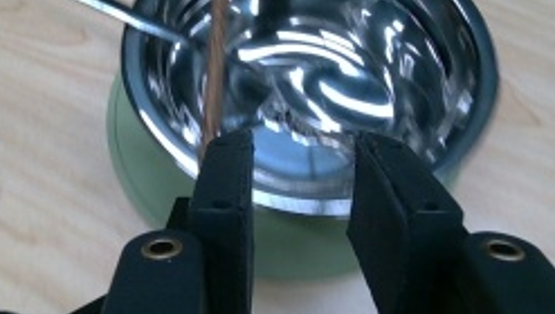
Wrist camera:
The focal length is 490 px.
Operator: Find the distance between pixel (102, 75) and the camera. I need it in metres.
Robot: Close to 0.233 m.
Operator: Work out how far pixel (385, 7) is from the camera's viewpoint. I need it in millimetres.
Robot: Pixel (385, 7) sits about 215 mm away.
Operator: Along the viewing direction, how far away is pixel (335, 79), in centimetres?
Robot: Depth: 22.1 cm.
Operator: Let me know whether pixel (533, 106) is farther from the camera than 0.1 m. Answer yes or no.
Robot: Yes.
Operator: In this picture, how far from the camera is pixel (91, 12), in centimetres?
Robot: Pixel (91, 12) sits about 25.1 cm away.
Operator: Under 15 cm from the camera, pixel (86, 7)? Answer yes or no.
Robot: No.
